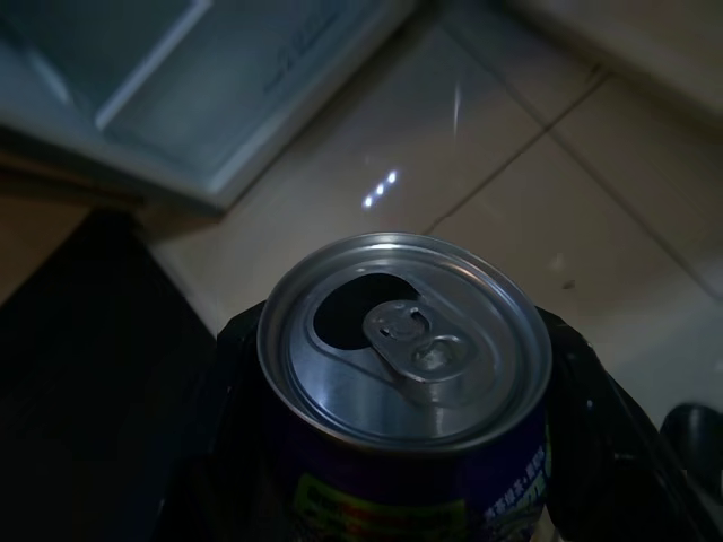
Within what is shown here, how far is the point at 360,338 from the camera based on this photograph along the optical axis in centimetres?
7.6

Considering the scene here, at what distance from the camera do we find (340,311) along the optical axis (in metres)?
0.080

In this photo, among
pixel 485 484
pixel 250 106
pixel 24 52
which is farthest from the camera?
pixel 250 106

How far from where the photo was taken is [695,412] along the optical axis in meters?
0.580

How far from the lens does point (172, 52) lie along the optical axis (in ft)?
1.429

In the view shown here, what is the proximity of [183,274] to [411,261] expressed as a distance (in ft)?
2.353

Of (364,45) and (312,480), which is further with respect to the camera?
(364,45)

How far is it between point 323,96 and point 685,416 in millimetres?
646

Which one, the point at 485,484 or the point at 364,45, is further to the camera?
the point at 364,45

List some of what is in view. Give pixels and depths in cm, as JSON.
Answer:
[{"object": "opened purple can", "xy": [406, 385], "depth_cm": 6.9}]

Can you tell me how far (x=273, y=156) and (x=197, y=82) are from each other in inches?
7.81

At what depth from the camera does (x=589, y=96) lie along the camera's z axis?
633 mm

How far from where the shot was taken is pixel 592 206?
0.625m

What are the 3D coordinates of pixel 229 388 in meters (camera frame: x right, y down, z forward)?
(-0.020, 0.018, 0.067)

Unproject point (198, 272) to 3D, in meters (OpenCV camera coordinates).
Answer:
(-0.266, 0.006, 0.731)

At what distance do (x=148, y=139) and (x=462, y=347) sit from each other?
52.4 cm

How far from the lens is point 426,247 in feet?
0.288

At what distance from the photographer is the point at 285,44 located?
0.545 m
